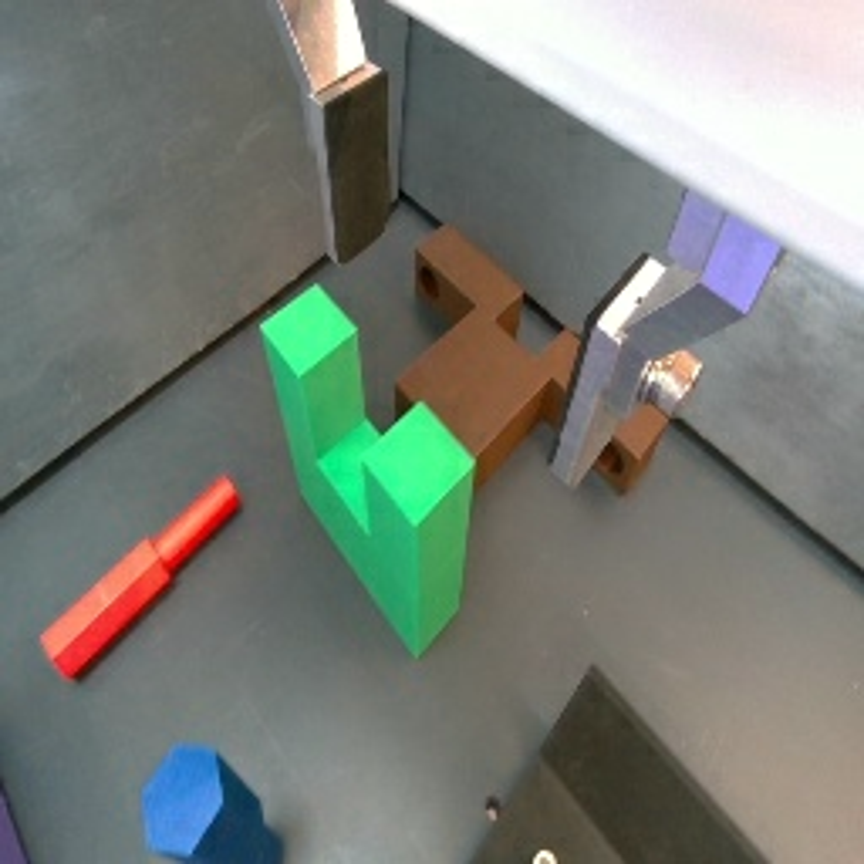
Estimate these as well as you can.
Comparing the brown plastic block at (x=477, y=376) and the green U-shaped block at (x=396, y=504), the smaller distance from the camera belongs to the green U-shaped block.
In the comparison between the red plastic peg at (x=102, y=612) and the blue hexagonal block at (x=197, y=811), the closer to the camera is the blue hexagonal block.
